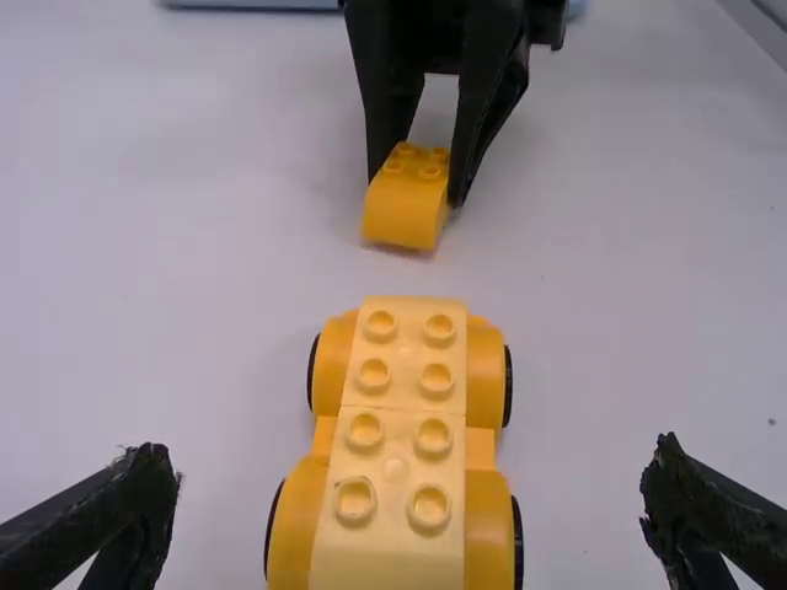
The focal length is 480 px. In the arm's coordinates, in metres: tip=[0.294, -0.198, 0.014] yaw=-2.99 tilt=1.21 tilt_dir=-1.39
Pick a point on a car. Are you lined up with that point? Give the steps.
Car: at (401, 424)
Going straight down, the gripper lands at: (411, 499)
Offset right in the image ≈ -0.002 m
Offset up in the image ≈ 0.019 m
Image right, in the arm's axes = (cos(yaw), sin(yaw)) = (cos(-2.99), sin(-2.99)) = (-0.989, -0.151)
Image up, in the arm's axes = (-sin(yaw), cos(yaw)) = (0.151, -0.989)
Move = offset right × image right + offset up × image up = -0.002 × (-0.989, -0.151) + 0.019 × (0.151, -0.989) = (0.005, -0.018) m
Goal = tip + move = (0.294, -0.198) + (0.005, -0.018) = (0.299, -0.216) m
Length of the move = √(0.005² + (-0.018)²) = 0.019 m
Lined up (within 0.02 m)? 0.019 < 0.02, so yes
